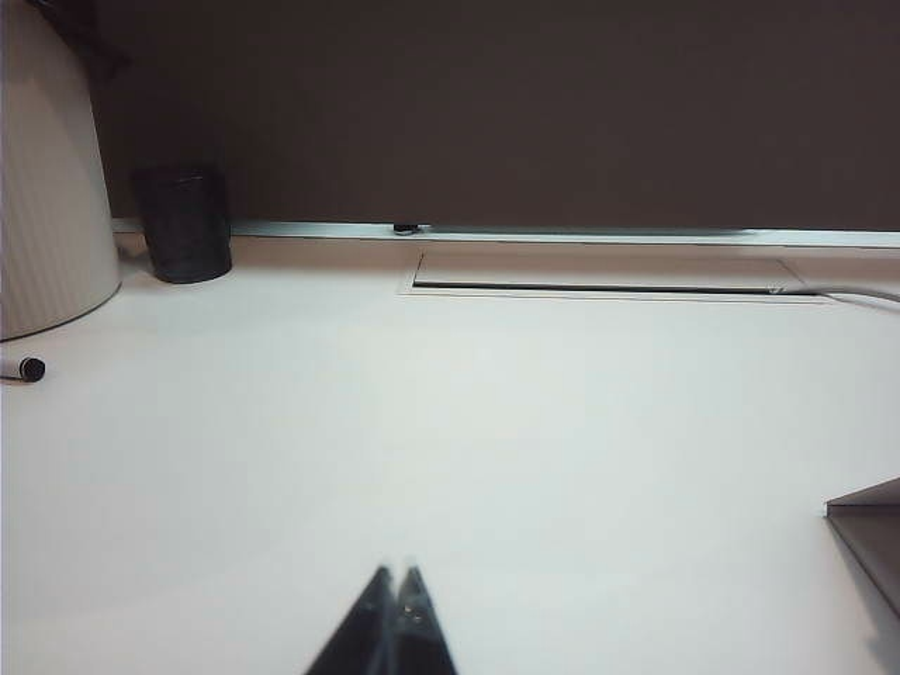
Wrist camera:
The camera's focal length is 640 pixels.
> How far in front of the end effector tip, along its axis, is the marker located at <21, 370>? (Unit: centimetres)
30.4
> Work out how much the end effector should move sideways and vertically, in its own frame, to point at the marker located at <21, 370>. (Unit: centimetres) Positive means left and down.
29.3, 15.1
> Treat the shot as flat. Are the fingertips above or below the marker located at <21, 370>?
below
